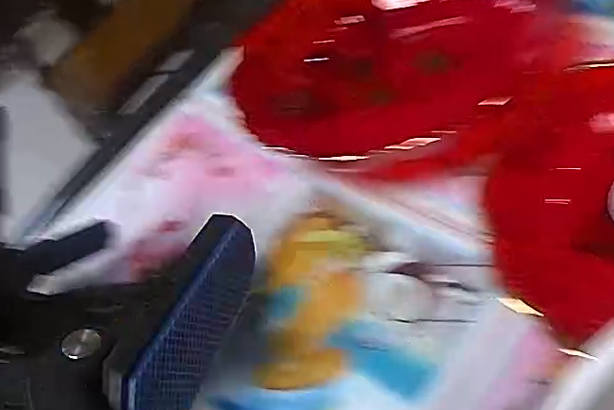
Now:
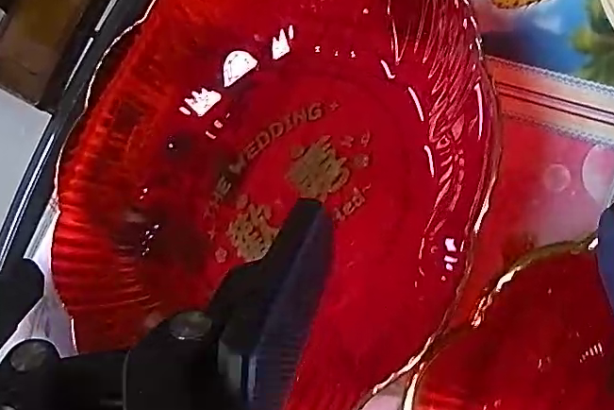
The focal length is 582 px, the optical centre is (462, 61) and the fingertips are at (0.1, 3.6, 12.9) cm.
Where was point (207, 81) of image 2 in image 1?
[369, 5]
